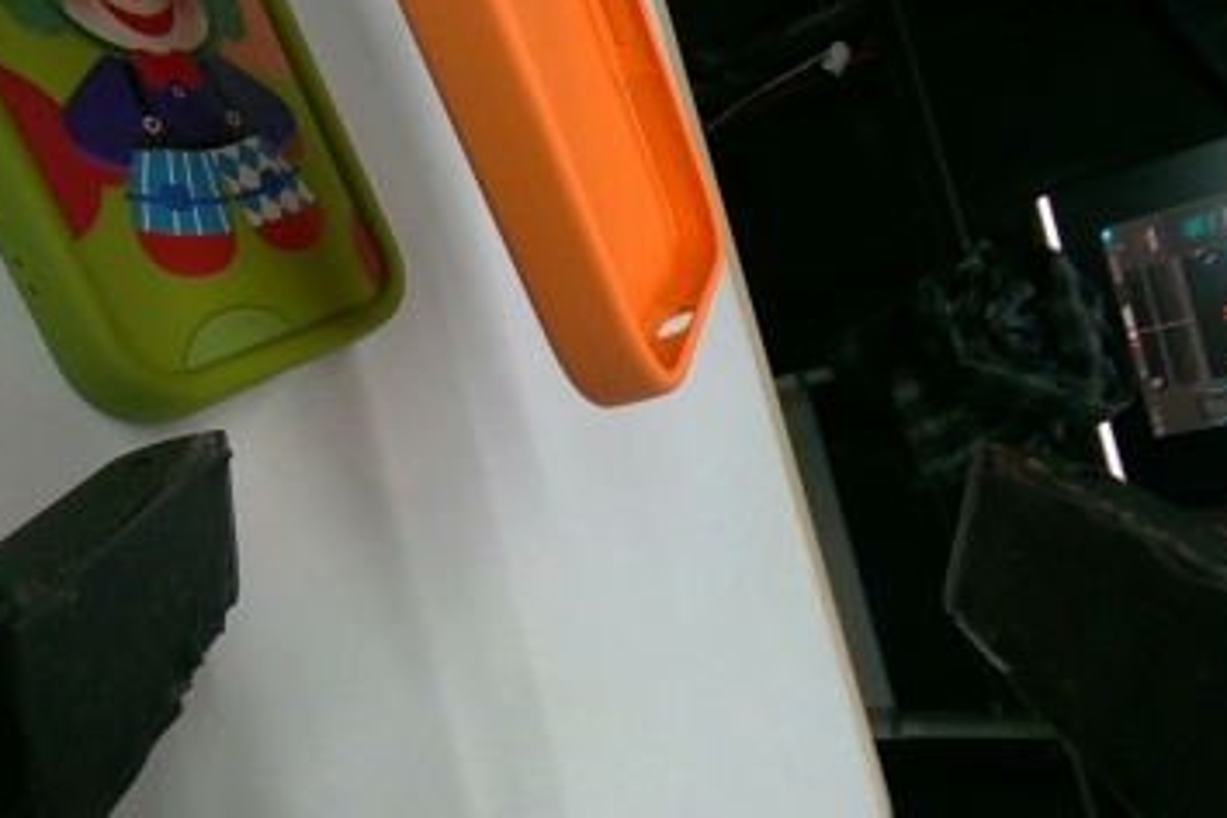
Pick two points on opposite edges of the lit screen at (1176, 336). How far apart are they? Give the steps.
Actual span ≈ 31.8 cm
Edges: (1176, 206), (1176, 434)
Span in the image = 434 - 206 = 228 px
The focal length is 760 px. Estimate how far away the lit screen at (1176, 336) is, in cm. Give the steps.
Depth = focal length * actual span / span in the image = 760 * 31.8 / 228 = 106.0 cm
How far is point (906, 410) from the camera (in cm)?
90.7
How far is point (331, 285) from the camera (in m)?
0.154
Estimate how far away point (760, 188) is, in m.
1.447
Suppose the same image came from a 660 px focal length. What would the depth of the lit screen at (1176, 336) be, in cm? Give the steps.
Depth = focal length * actual span / span in the image = 660 * 31.8 / 228 = 92.1 cm
